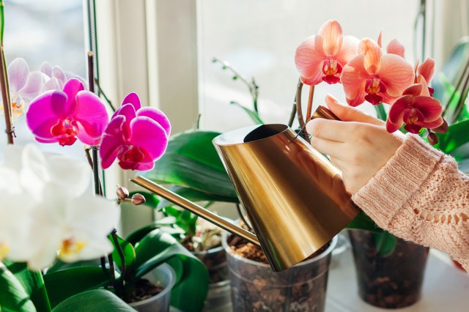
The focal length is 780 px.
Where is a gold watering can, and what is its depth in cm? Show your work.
Location: (278, 192)
Edge pixels: (137, 176), (348, 223)
Apparent size = √((348 - 137)² + (223 - 176)²) = 216 px
Real size ≈ 22.2 cm
Depth = focal length × real size / apparent size = 780 × 22.2 / 216 = 80.2 cm
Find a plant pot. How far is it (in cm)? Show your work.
Location: (388, 272)
Edge pixels: (349, 234), (421, 295)
Apparent size = √((421 - 349)² + (295 - 234)²) = 94 px
Real size ≈ 14.9 cm
Depth = focal length × real size / apparent size = 780 × 14.9 / 94 = 123.6 cm
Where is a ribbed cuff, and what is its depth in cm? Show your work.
Location: (397, 180)
Edge pixels: (368, 214), (428, 144)
Apparent size = √((428 - 368)² + (214 - 144)²) = 92 px
Real size ≈ 9.9 cm
Depth = focal length × real size / apparent size = 780 × 9.9 / 92 = 83.9 cm
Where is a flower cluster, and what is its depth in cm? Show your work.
Location: (372, 76)
Edge pixels: (303, 41), (441, 111)
Apparent size = √((441 - 303)² + (111 - 41)²) = 155 px
Real size ≈ 16.4 cm
Depth = focal length × real size / apparent size = 780 × 16.4 / 155 = 82.5 cm
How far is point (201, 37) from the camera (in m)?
1.30
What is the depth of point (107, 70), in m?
1.19
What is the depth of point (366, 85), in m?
0.83
